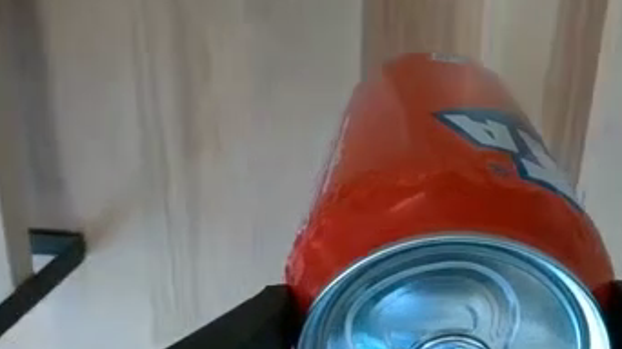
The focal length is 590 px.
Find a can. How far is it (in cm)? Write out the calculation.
Position in the image: (451, 271)
Endpoints: (286, 269), (611, 269)
Size in pixels = 611 - 286 = 325 px
Real size ≈ 5.6 cm
Depth = focal length * real size / size in pixels = 590 * 5.6 / 325 = 10.2 cm
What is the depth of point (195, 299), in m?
0.259
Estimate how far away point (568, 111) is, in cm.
22.4
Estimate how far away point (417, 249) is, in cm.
9.3
